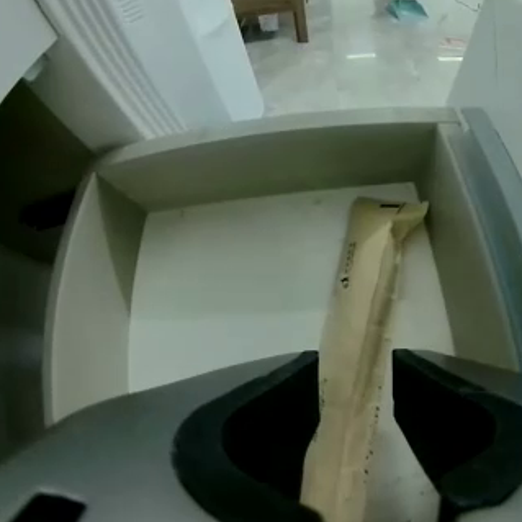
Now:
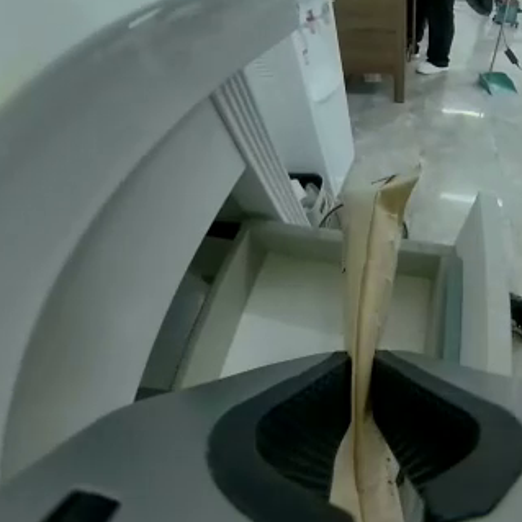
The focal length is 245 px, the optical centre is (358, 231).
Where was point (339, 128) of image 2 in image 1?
[239, 70]
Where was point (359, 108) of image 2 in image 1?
[260, 55]
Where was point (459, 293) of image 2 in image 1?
[504, 159]
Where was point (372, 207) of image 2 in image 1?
moved
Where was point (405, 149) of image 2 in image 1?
[318, 88]
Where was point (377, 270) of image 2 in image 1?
moved
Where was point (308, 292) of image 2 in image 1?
[222, 251]
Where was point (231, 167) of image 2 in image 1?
[28, 35]
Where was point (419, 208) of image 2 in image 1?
hidden
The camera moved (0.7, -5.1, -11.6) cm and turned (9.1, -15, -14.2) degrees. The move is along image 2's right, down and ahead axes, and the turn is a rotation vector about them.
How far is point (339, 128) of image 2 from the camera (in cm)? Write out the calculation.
Same point in image 1: (239, 70)
Lens distortion: too large to triangulate
Estimated depth ≈ 90.7 cm
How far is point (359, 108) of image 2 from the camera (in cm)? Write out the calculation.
Same point in image 1: (260, 55)
Lens distortion: too large to triangulate
Estimated depth ≈ 141.5 cm
